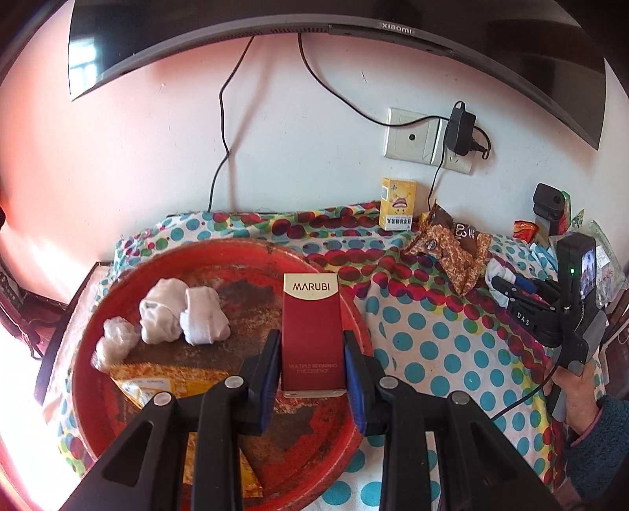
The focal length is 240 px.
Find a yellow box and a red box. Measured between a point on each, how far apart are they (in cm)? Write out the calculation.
Yellow box: at (396, 204), depth: about 35.8 cm
Red box: at (313, 353), depth: about 9.7 cm
Gap in the image plane: about 19.5 cm
Depth gap = 35.8 - 9.7 = 26.1 cm
Straight-line distance = sqrt(gap in the image plane^2 + depth gap^2) = sqrt(19.5^2 + 26.1^2) = 32.6 cm
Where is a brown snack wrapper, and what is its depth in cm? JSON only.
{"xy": [457, 245], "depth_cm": 28.1}
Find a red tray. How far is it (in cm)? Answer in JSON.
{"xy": [306, 447], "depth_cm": 16.6}
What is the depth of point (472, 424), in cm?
4.9
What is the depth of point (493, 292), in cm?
26.5
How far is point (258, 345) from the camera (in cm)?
23.8
